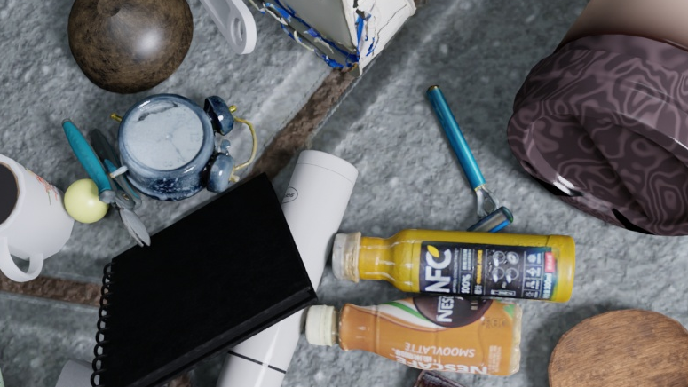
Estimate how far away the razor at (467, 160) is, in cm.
68.6
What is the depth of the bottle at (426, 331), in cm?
64.6
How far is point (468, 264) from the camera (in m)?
0.627
